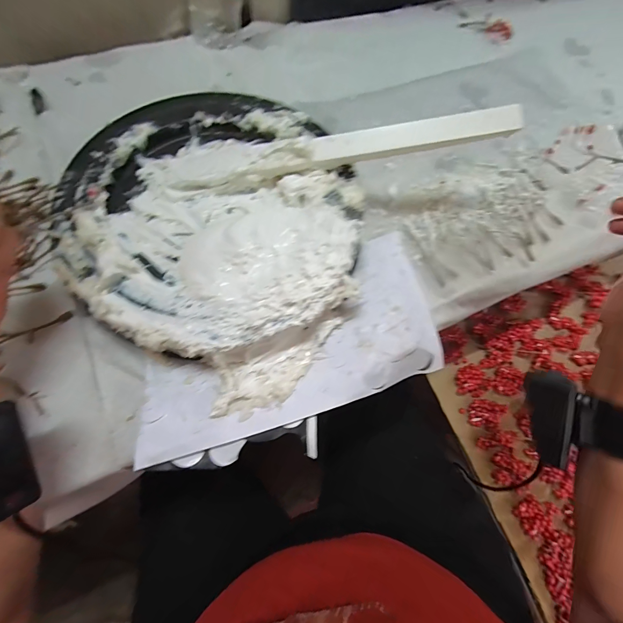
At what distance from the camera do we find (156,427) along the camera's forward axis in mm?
249

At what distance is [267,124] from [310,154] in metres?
0.07

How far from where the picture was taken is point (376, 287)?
1.026ft

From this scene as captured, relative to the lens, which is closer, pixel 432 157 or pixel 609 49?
pixel 432 157

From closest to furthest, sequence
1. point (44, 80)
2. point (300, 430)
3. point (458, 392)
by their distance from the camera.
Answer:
1. point (300, 430)
2. point (44, 80)
3. point (458, 392)

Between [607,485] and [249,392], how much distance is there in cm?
26.3

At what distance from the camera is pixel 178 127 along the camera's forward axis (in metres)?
0.33

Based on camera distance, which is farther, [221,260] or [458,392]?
[458,392]

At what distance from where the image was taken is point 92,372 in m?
0.28

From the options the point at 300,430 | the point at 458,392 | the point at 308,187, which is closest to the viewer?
the point at 300,430

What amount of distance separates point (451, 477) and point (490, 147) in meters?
0.43

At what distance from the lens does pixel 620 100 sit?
0.45 metres

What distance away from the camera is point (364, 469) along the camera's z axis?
0.43 m

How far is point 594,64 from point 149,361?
0.74 m

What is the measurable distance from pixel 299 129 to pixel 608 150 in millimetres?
408

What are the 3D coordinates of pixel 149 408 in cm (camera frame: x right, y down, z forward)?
(-12.9, 7.7, 25.2)

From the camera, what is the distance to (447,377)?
514 mm

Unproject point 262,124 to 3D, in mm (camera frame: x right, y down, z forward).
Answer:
(-51, -193, 329)

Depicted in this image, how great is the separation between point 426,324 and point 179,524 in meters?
0.39

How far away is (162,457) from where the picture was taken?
0.794 ft

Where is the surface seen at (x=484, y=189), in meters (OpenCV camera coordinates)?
(0.207, -0.146, 0.381)

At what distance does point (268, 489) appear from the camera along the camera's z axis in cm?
43.4

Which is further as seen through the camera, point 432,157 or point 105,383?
point 432,157
